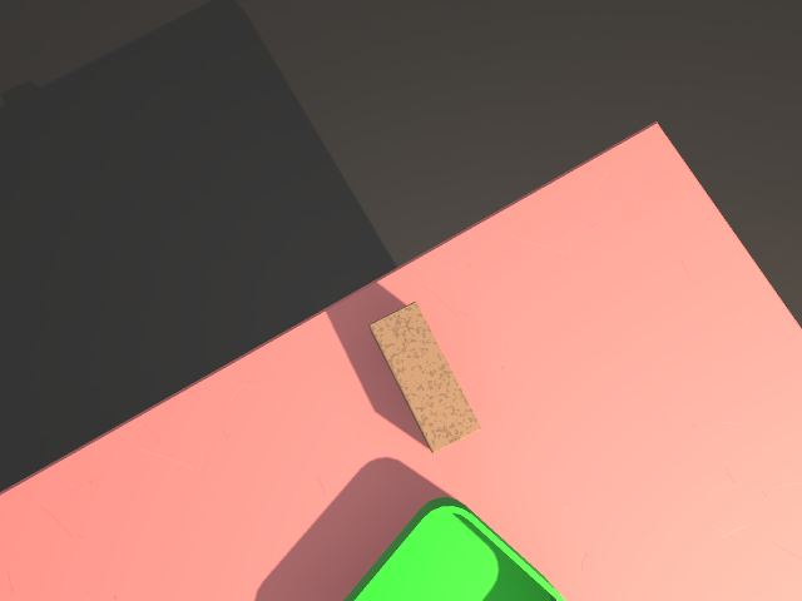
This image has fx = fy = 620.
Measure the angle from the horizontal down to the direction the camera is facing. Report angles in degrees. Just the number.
80
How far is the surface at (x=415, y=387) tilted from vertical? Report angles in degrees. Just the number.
90
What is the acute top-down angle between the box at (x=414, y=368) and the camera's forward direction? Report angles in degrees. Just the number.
27
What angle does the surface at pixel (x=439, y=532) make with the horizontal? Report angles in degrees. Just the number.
0
